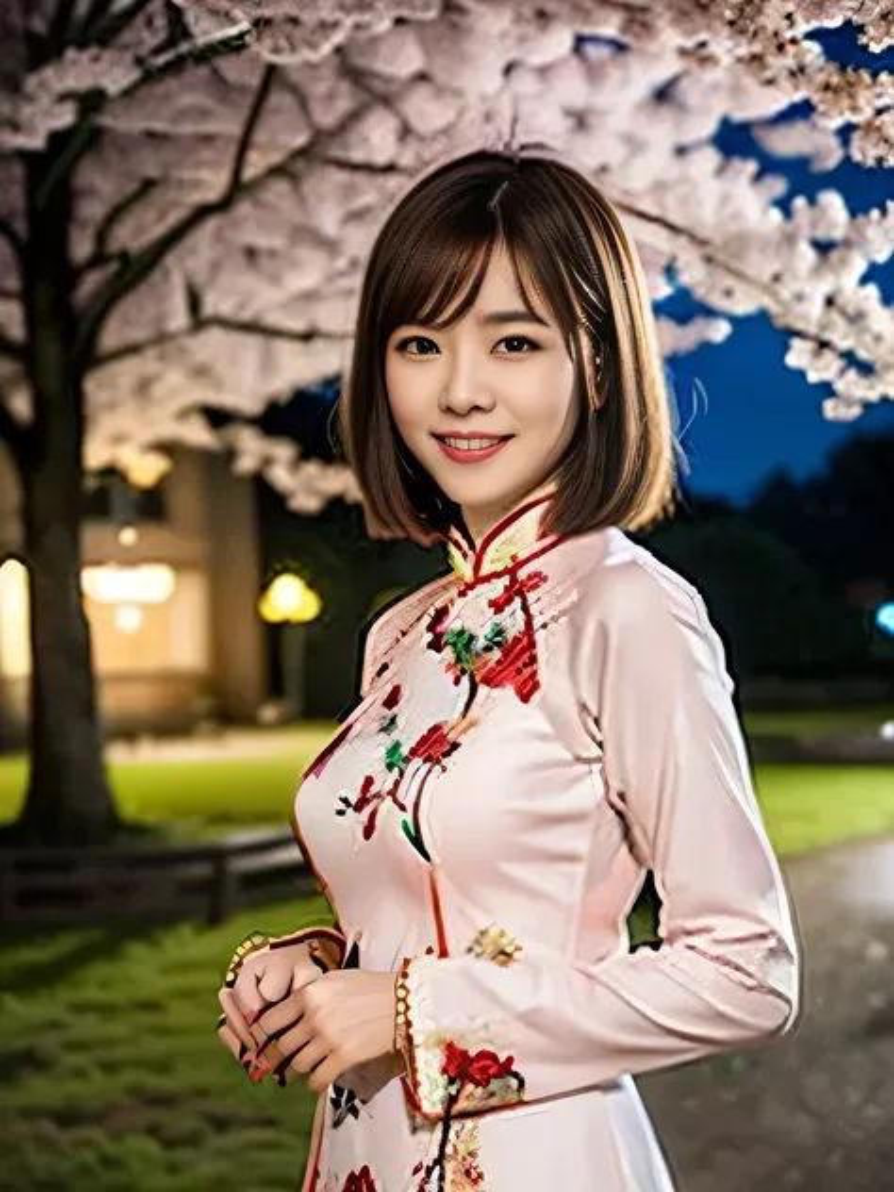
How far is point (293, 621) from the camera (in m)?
3.648
